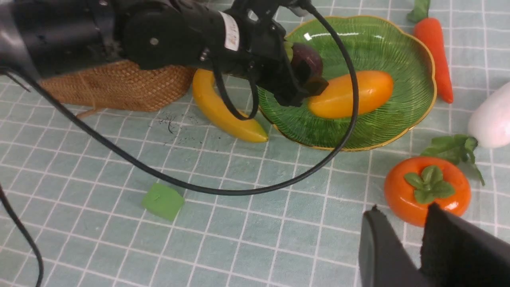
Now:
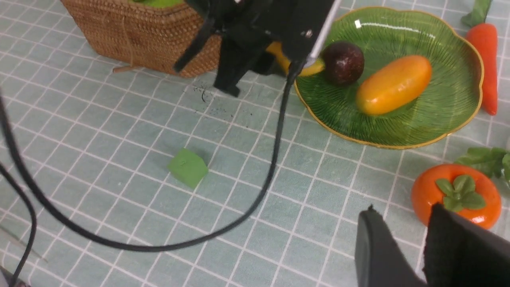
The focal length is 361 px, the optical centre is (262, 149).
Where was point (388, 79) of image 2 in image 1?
[344, 85]
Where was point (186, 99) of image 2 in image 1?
[153, 133]
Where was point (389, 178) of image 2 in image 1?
[362, 179]
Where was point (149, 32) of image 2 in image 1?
[105, 73]
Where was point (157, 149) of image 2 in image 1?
[130, 187]
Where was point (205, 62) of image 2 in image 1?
[167, 94]
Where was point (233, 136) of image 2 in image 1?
[205, 163]
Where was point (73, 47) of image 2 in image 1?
[33, 99]
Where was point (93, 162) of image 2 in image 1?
[68, 210]
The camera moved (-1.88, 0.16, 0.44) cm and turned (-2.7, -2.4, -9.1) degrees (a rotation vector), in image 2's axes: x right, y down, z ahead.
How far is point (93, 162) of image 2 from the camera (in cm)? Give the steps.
Same point in image 1: (68, 210)
Lens distortion: small
Without the rotation = (68, 210) rotated by (2.7, 2.4, 9.1) degrees = (82, 162)
Disparity in x = 82 − 93 = -11 px
Pixels from centre = 82 − 262 = -180 px
Depth = (focal length × move right − pixels from centre × move ahead) / disparity = (361 × (-1.88) − (-180) × 0.44) / (-11) = (-678.68 − (-79.2)) / (-11) = -599.48 / (-11) = 54.5 cm
